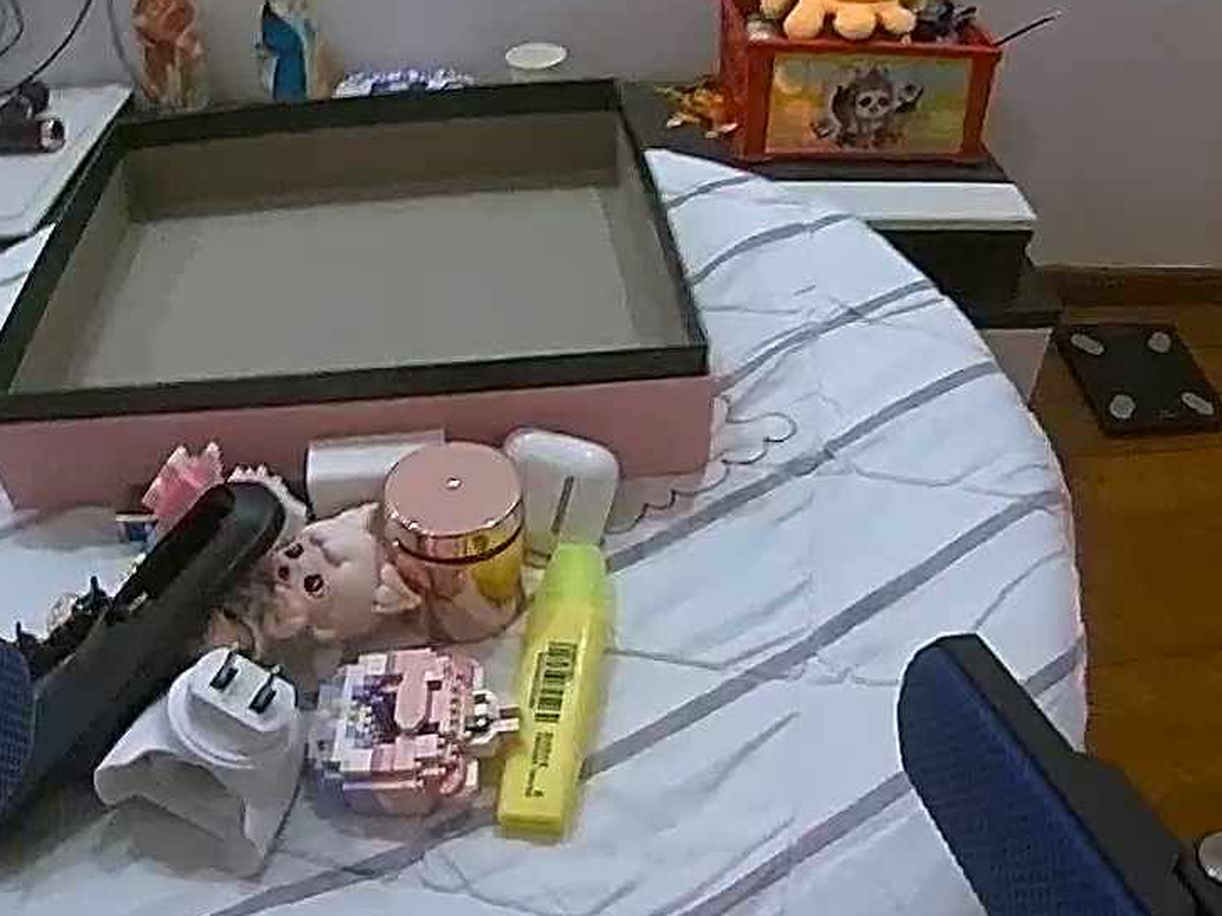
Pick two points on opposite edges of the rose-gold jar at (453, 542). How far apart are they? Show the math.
True span ≈ 4.1 cm
Edge pixels: (389, 542), (520, 542)
Span in pixels = 520 − 389 = 131 px
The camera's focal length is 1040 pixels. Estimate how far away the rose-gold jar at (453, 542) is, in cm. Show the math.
Depth = focal length × true span ÷ span in pixels = 1040 × 4.1 ÷ 131 = 32.5 cm
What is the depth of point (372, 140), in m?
0.56
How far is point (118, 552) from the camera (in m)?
0.38
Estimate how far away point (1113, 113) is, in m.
1.36
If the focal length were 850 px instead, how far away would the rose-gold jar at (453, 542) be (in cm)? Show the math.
Depth = focal length × true span ÷ span in pixels = 850 × 4.1 ÷ 131 = 26.6 cm
